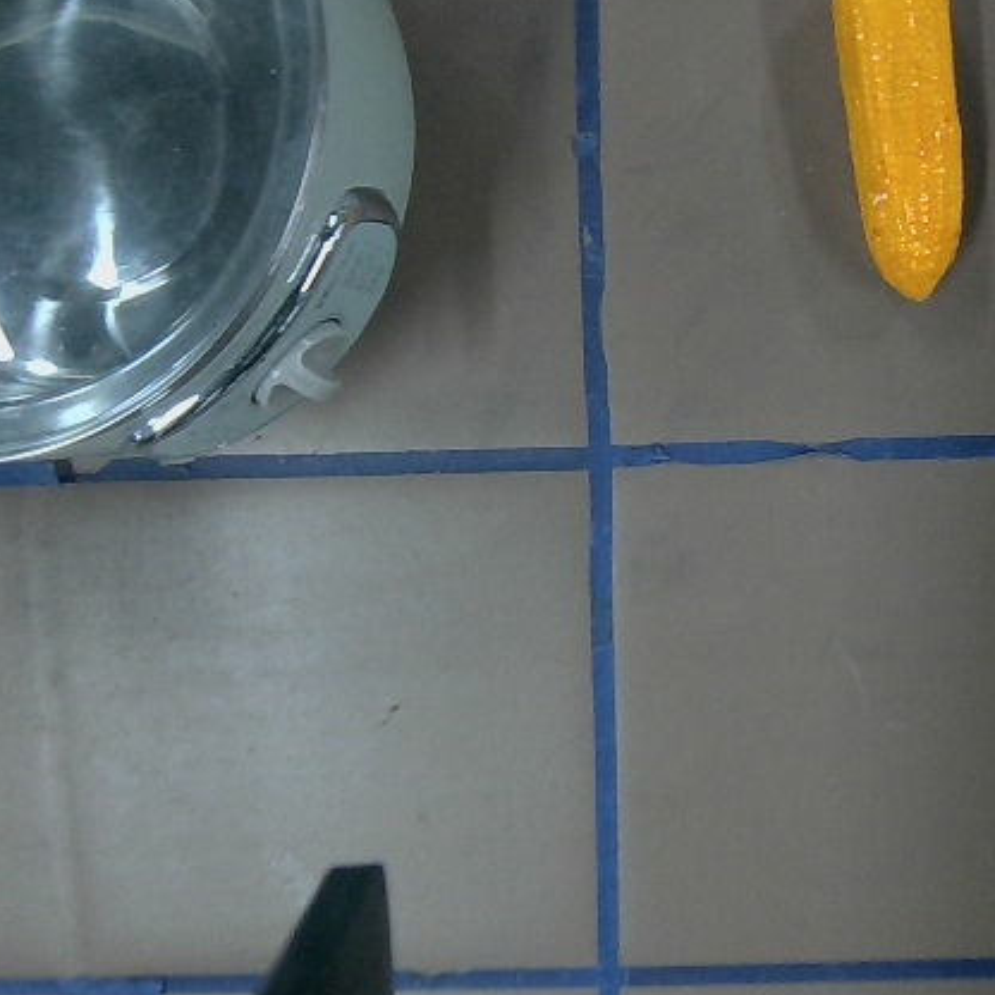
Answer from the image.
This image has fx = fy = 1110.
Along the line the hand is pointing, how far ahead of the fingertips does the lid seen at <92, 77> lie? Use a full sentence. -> Measured along the approach axis, the fingertips are short of the lid seen at <92, 77> by 9.8 inches.
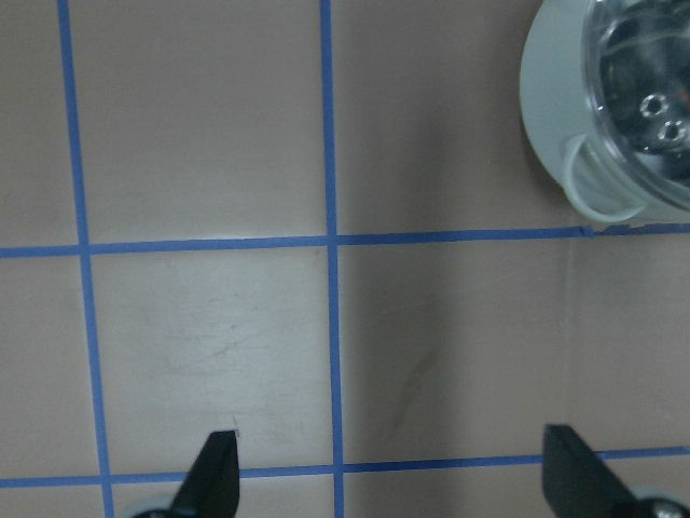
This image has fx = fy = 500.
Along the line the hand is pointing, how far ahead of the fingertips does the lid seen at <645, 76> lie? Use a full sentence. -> Measured along the approach axis, the fingertips are short of the lid seen at <645, 76> by 10.4 inches.
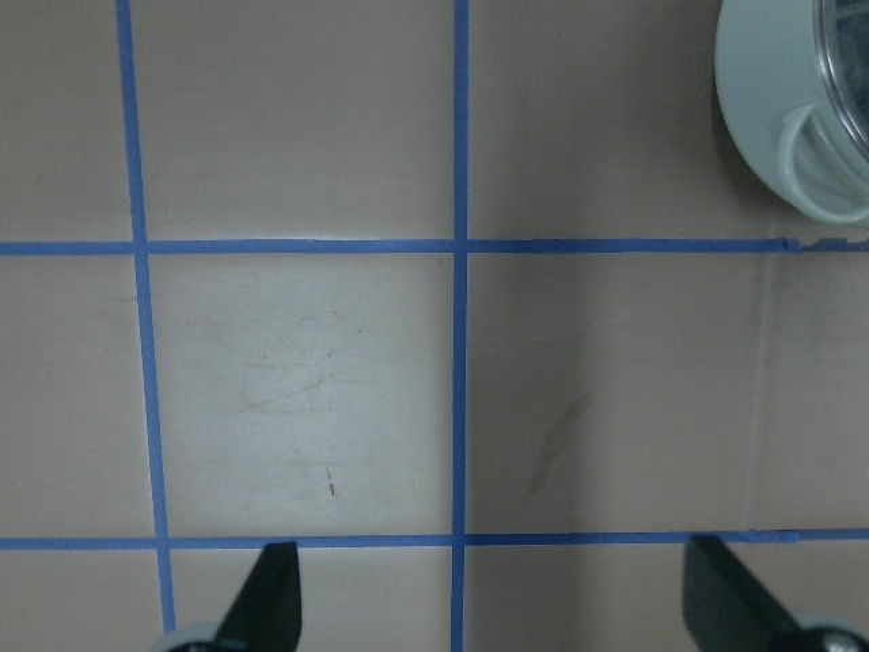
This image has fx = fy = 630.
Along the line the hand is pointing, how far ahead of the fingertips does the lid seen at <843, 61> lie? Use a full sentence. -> Measured along the approach axis, the fingertips are short of the lid seen at <843, 61> by 8.0 inches.
